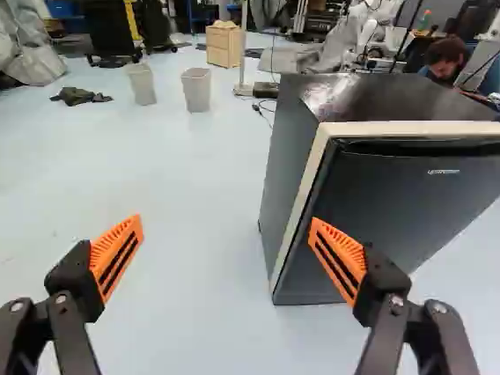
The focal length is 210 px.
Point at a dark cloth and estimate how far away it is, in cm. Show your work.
Pixel: (79, 96)
Opposite edges: (52, 96), (110, 96)
Span in pixels = 110 - 52 = 58 px
True span ≈ 67.1 cm
Depth = focal length * true span / span in pixels = 210 * 67.1 / 58 = 242.9 cm
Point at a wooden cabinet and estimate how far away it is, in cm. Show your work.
Pixel: (224, 46)
Opposite edges: (206, 44), (240, 44)
Span in pixels = 240 - 206 = 34 px
True span ≈ 54.8 cm
Depth = focal length * true span / span in pixels = 210 * 54.8 / 34 = 338.5 cm
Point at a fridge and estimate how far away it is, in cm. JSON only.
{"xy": [414, 211], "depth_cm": 47.5}
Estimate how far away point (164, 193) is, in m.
1.30
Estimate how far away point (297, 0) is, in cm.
466.5
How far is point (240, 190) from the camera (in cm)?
132.5
